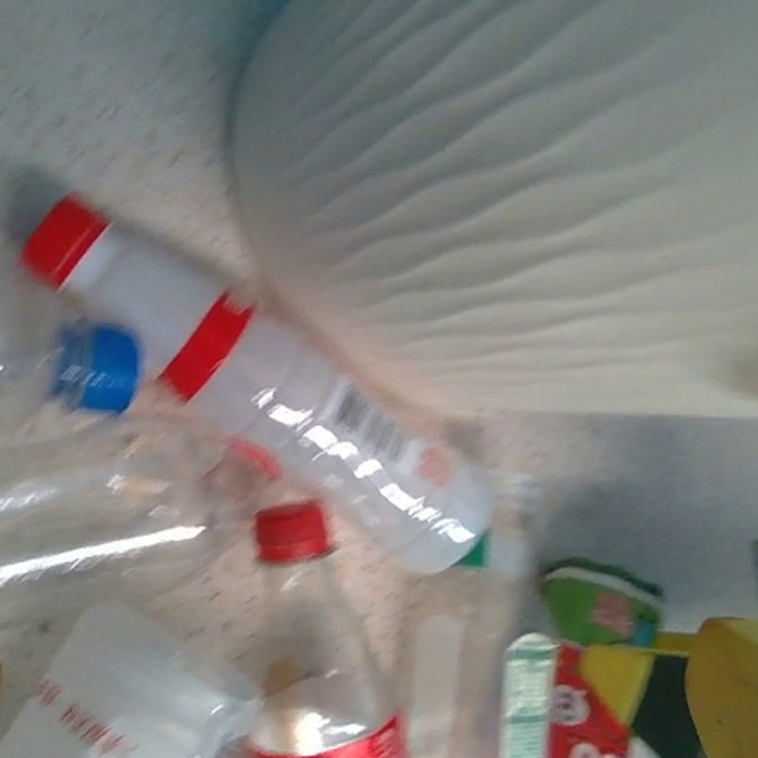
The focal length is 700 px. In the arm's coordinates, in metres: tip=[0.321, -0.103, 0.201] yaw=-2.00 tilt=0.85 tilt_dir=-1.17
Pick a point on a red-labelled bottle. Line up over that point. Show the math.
Red-labelled bottle: at (313, 739)
Where the gripper would land: (20, 546)
Gap right in the picture: about 0.096 m
Gap up in the picture: about -0.071 m
Picture right, in the arm's axes = (cos(yaw), sin(yaw)) = (cos(-2.00), sin(-2.00)) = (-0.416, -0.909)
Picture up, in the arm's axes = (-sin(yaw), cos(yaw)) = (0.909, -0.416)
Move = gap right * picture right + gap up * picture up = 0.096 * (-0.416, -0.909) + (-0.071) * (0.909, -0.416) = (-0.104, -0.058) m
Goal = tip + move = (0.321, -0.103) + (-0.104, -0.058) = (0.217, -0.161) m
Distance to move = sqrt((-0.104)^2 + (-0.058)^2) = 0.119 m
Lined up before moving (within 0.02 m)? 0.119 >= 0.02, so no
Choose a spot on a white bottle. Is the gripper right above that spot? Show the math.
White bottle: at (277, 397)
Where the gripper would land: (20, 546)
Gap right in the picture: about 0.076 m
Gap up in the picture: about 0.052 m
Picture right, in the arm's axes = (cos(yaw), sin(yaw)) = (cos(-2.00), sin(-2.00)) = (-0.416, -0.909)
Picture up, in the arm's axes = (-sin(yaw), cos(yaw)) = (0.909, -0.416)
Move = gap right * picture right + gap up * picture up = 0.076 * (-0.416, -0.909) + 0.052 * (0.909, -0.416) = (0.016, -0.091) m
Goal = tip + move = (0.321, -0.103) + (0.016, -0.091) = (0.337, -0.194) m
Distance to move = sqrt(0.016^2 + (-0.091)^2) = 0.092 m
Lined up (within 0.02 m)? 0.092 >= 0.02, so no
